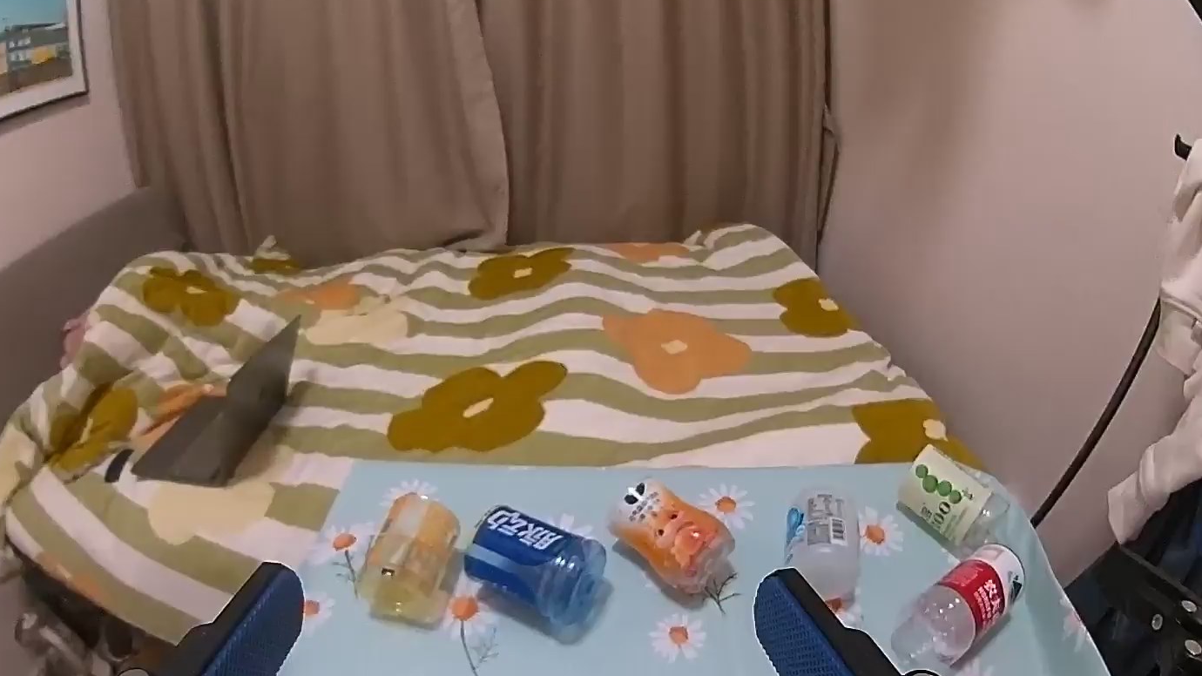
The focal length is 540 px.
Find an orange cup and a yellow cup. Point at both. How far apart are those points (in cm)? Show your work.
Orange cup: at (671, 537), depth ≈ 36.7 cm
Yellow cup: at (410, 558), depth ≈ 36.3 cm
Difference across the image ≈ 18.6 cm
Depth difference = 36.7 - 36.3 = 0.4 cm
Straight-line distance = sqrt(difference across the image^2 + depth difference^2) = sqrt(18.6^2 + 0.4^2) = 18.6 cm
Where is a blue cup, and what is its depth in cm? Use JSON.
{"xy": [536, 571], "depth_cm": 34.8}
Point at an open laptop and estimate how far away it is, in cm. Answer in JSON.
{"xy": [223, 423], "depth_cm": 71.8}
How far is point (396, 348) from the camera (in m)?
1.08
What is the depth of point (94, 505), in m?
0.73
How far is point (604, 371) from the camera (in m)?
0.91
